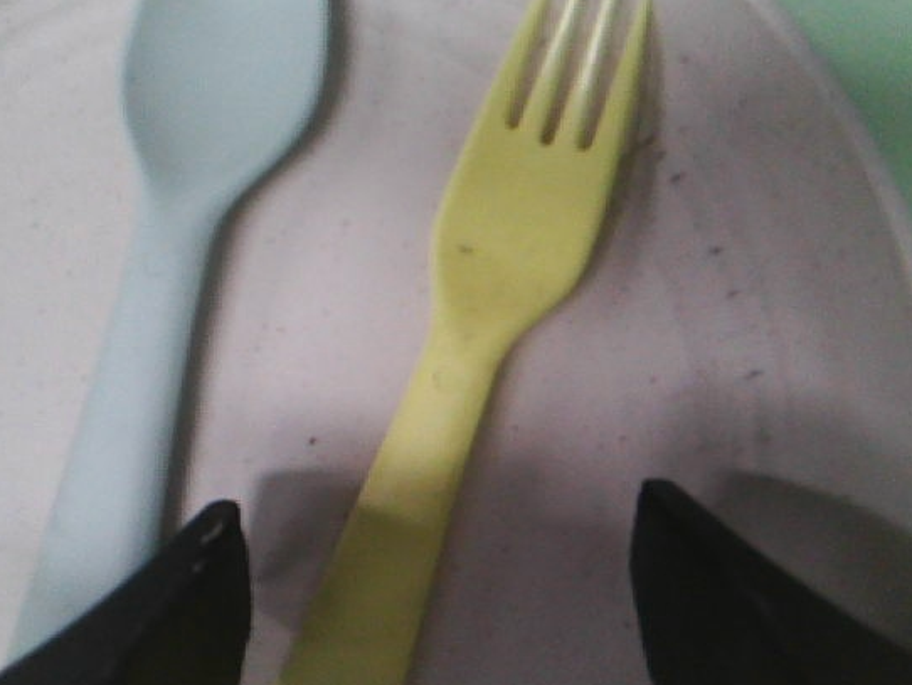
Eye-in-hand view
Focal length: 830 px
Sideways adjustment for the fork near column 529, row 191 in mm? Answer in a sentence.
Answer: Taken left-right from the claw, the fork near column 529, row 191 is located 12 mm to the right.
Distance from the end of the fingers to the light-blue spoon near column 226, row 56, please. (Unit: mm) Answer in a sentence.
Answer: Right now, the light-blue spoon near column 226, row 56 is 87 mm from the gripper tips.
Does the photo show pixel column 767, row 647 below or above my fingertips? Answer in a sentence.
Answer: Pixel column 767, row 647 appears below the fingertips in the photo.
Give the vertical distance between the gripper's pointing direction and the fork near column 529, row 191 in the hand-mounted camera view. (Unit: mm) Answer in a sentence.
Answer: The gripper-frame vertical offset from the gripper line to the fork near column 529, row 191 comes out to 45 mm up.
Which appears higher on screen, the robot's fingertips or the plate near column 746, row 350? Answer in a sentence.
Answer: The plate near column 746, row 350 is higher in the frame.
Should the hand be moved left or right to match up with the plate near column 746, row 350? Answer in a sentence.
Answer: With the gripper as reference, the plate near column 746, row 350 sits to the right.
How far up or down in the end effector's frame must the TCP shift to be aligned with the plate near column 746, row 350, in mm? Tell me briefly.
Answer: Move 21 mm up.
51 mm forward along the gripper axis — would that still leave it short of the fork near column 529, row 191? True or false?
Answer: false
